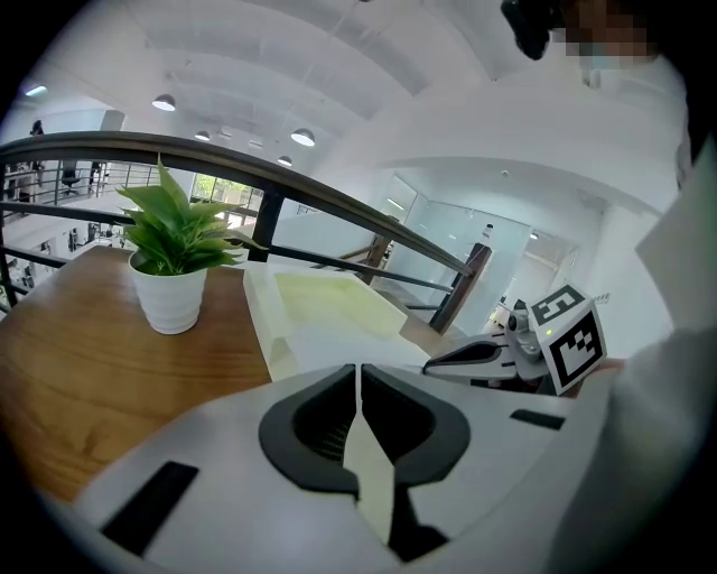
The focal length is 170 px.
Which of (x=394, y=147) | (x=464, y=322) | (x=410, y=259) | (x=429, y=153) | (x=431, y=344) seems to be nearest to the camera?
(x=431, y=344)

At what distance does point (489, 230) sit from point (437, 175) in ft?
8.855

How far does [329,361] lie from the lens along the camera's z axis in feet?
0.836

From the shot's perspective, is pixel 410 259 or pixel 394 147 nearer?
pixel 394 147

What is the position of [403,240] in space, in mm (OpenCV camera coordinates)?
(206, -199, 725)

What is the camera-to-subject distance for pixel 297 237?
1886mm

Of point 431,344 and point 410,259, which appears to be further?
point 410,259

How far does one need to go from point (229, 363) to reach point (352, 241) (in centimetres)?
225.0

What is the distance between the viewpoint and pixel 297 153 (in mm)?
4328

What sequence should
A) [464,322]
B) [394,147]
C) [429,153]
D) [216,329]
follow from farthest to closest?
[464,322], [394,147], [429,153], [216,329]

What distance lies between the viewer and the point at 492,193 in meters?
2.622

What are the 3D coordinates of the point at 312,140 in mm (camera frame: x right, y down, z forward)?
(-891, -2836, 2671)

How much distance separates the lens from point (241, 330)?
235mm

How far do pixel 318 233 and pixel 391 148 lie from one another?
2.033 meters

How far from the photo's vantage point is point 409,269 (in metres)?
3.852

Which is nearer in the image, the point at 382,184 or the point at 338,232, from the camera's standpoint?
the point at 338,232

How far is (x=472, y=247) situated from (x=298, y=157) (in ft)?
18.058

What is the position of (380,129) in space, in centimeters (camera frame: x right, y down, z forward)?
(44.7, -305.8, 261.7)

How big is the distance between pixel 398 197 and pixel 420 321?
3761 mm

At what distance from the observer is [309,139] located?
263.9 centimetres

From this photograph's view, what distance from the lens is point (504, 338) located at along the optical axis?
0.165 metres

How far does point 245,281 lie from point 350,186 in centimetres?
380.9

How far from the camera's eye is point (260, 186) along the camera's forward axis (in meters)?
0.378
